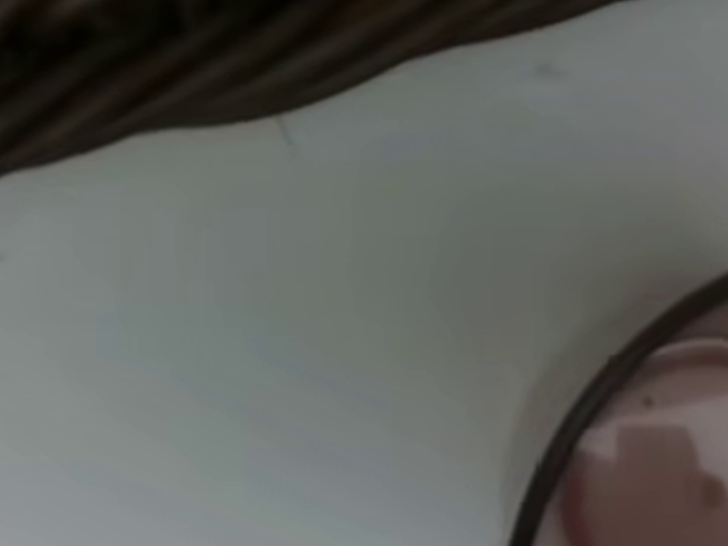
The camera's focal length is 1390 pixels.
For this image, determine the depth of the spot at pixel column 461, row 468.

around 19.2 centimeters

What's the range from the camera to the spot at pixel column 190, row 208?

around 19.5 centimeters

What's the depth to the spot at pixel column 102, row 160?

around 19.6 centimeters

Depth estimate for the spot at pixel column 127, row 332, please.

around 19.5 centimeters

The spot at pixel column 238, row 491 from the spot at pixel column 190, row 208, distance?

around 4.0 centimeters

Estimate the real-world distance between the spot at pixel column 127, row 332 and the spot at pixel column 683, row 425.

around 7.8 centimeters

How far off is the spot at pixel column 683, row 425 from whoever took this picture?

around 19.0 centimeters

